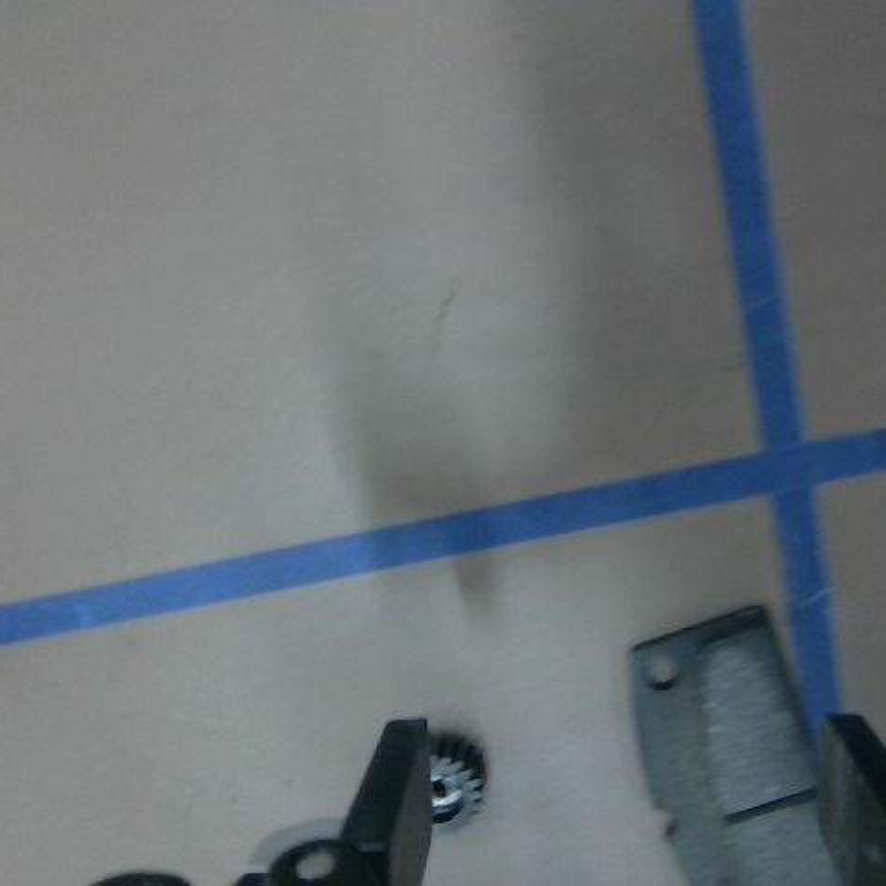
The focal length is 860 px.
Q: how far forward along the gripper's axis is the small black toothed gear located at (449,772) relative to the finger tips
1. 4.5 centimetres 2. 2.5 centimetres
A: 1
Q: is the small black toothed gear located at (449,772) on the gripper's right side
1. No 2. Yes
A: 1
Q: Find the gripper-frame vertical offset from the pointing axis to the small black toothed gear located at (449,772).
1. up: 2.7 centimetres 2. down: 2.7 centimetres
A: 2
